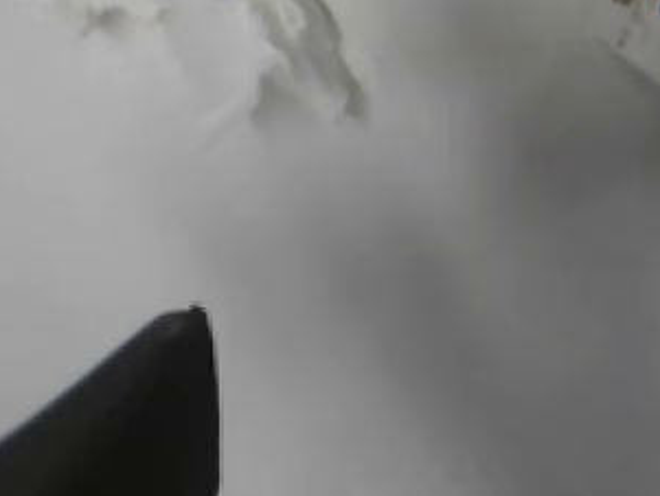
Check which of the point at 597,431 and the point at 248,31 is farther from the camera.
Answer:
That's the point at 597,431.
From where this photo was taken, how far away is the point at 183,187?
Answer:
The camera is 228 mm from the point at 183,187.
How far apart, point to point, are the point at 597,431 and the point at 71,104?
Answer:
Looks like 132 mm.
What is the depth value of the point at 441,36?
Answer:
216 mm or so.
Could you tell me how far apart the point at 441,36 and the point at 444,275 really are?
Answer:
Estimated: 51 mm.
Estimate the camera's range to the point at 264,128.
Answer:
The point at 264,128 sits about 224 mm away.
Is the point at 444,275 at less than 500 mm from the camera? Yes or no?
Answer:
Yes
